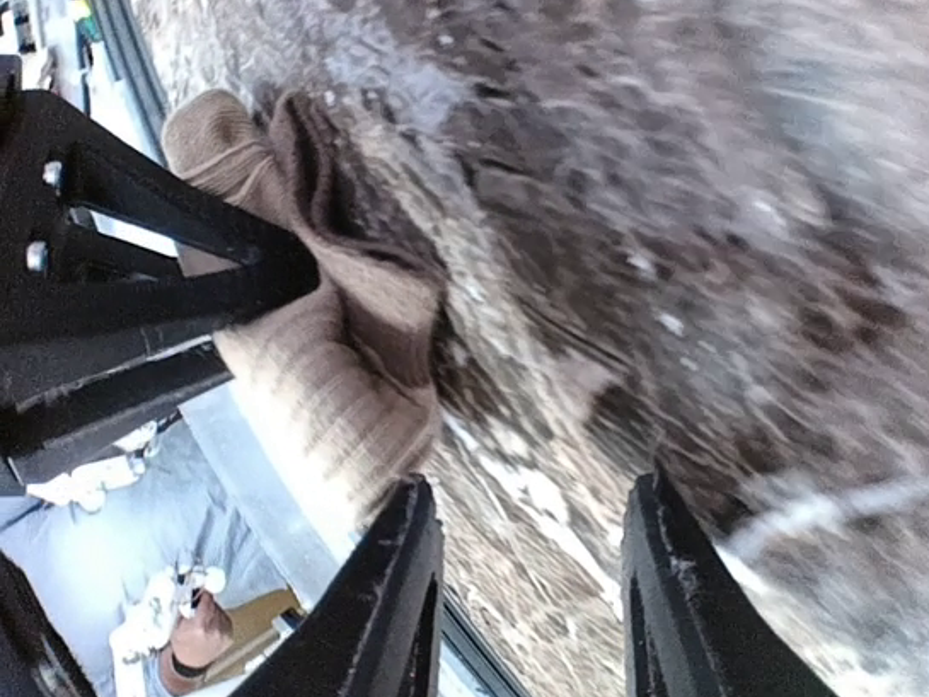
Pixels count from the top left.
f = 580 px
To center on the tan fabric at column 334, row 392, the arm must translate left.
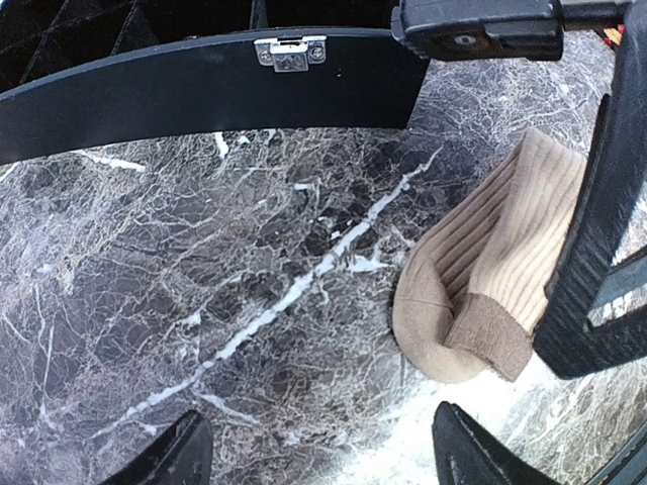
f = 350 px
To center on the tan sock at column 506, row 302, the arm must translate right.
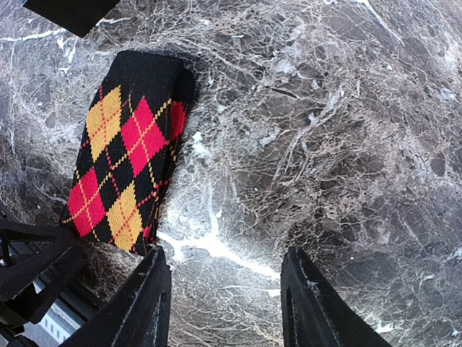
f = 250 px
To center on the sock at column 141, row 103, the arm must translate left.
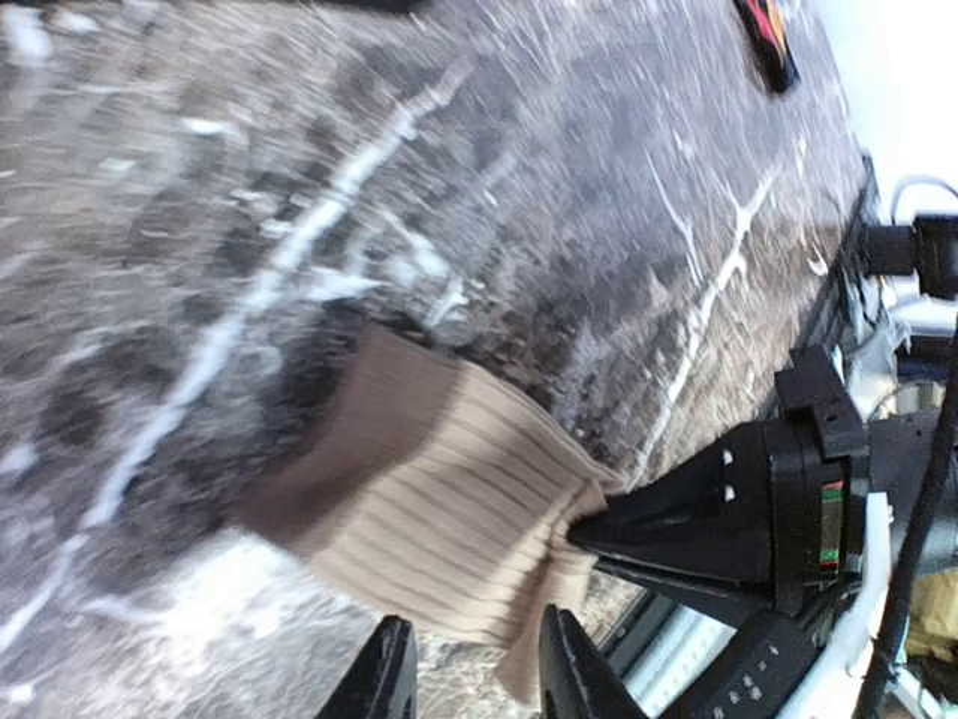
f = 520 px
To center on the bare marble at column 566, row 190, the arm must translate right.
